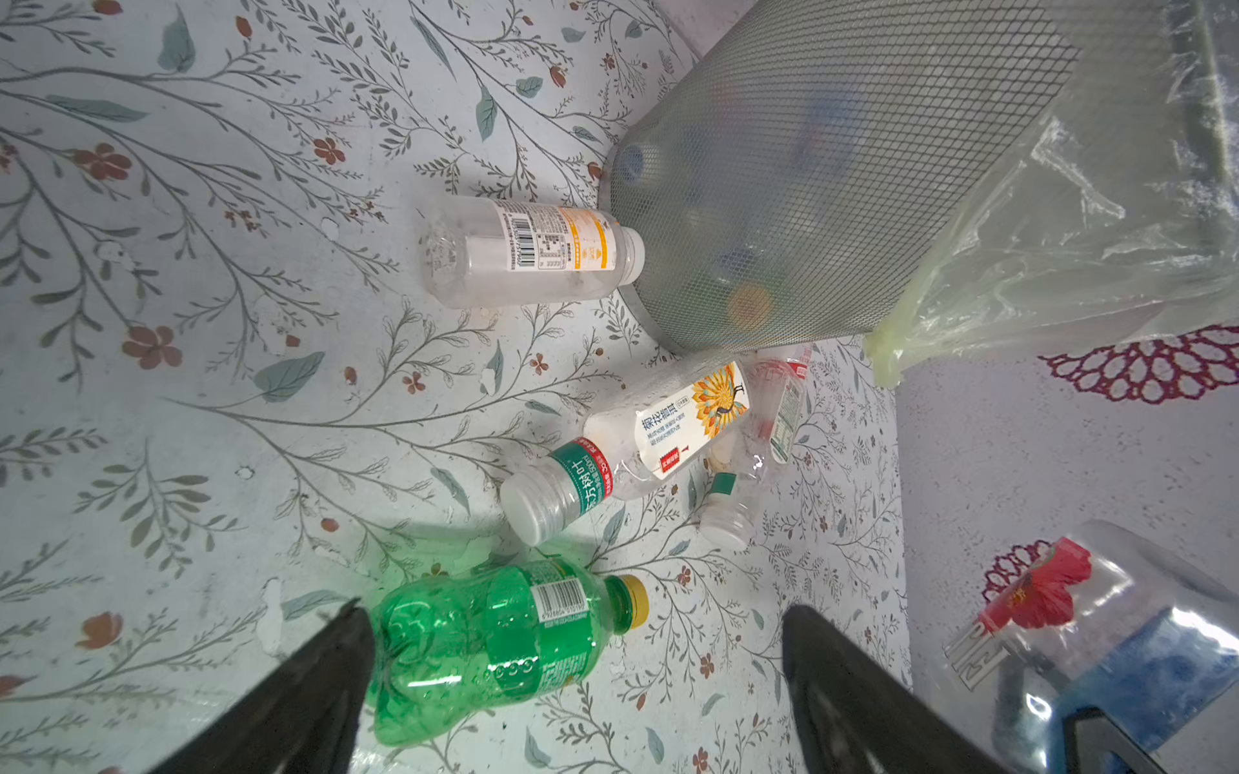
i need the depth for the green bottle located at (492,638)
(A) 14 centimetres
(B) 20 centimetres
(B) 20 centimetres
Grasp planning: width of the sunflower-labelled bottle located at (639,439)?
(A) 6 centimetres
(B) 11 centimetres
(A) 6 centimetres
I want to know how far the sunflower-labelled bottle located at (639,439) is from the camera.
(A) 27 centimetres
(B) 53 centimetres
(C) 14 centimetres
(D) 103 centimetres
(A) 27 centimetres
